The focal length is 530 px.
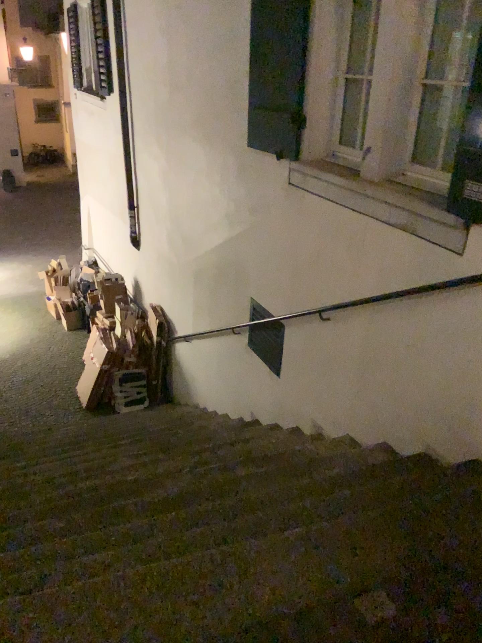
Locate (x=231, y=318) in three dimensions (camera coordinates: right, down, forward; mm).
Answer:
(-82, 41, 4852)

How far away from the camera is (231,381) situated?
16.3 ft

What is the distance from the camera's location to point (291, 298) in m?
3.86

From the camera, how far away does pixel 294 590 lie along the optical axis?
157 cm

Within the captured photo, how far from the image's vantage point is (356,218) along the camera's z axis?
3.04 m

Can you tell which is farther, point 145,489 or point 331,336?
point 331,336

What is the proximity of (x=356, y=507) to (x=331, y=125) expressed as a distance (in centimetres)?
234

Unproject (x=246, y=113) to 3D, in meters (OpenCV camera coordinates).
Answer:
(0.05, -1.53, 4.05)

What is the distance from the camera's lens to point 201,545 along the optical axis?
6.20 feet

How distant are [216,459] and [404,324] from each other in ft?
4.67

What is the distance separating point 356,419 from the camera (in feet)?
10.8

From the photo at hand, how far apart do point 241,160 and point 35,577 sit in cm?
337

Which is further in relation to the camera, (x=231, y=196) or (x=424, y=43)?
(x=231, y=196)

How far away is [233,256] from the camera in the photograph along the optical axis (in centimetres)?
467

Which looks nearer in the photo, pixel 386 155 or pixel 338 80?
pixel 386 155

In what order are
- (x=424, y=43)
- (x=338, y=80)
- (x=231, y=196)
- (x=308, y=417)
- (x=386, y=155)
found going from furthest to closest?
1. (x=231, y=196)
2. (x=308, y=417)
3. (x=338, y=80)
4. (x=386, y=155)
5. (x=424, y=43)

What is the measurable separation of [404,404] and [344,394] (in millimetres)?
581

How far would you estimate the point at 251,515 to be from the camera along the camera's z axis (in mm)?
2156

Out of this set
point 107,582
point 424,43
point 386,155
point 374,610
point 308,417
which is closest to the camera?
point 374,610

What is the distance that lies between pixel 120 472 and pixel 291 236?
1925 mm

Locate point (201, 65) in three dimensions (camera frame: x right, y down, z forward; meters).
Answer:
(-0.33, -2.08, 4.46)

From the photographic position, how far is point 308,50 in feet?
10.6

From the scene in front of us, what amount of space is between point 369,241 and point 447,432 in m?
1.09
